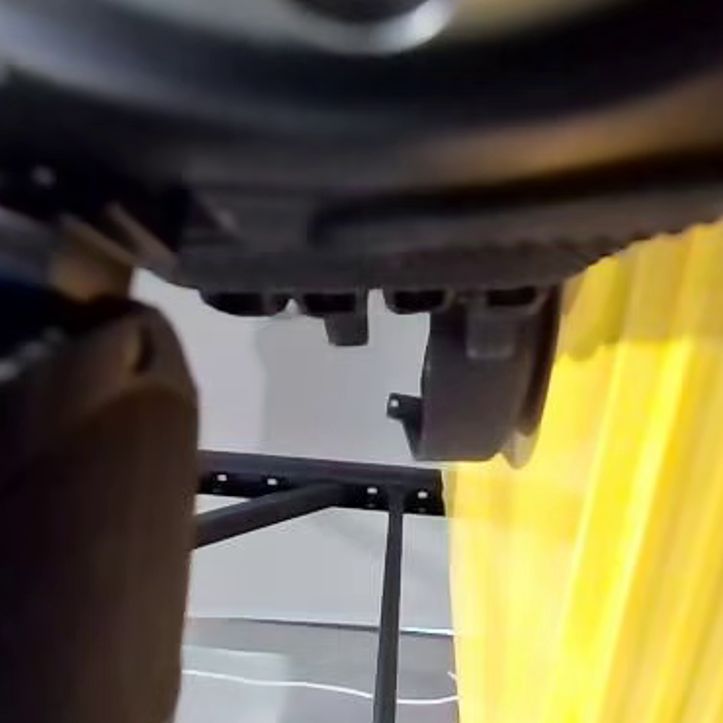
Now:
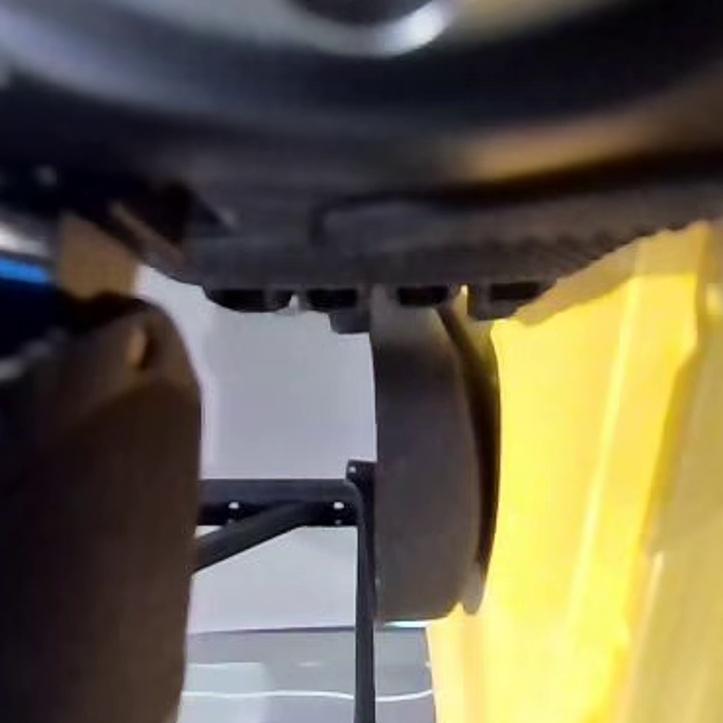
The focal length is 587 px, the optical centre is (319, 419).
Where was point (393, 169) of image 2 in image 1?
on the gripper
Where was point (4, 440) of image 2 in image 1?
on the gripper
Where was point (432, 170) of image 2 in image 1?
on the gripper
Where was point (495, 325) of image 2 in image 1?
hidden
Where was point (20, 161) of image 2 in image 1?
on the gripper
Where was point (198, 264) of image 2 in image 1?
on the gripper
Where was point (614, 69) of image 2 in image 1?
on the gripper
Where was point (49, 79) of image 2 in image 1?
on the gripper
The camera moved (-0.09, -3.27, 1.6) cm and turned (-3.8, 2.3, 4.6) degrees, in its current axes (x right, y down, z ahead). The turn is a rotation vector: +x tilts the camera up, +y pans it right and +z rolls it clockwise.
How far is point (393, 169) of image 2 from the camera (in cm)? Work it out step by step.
In image 1: it moves with the camera, so can't triangulate
Estimated depth ≈ 5.2 cm
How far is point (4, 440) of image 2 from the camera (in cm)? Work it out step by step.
In image 1: it moves with the camera, so can't triangulate
Estimated depth ≈ 4.6 cm
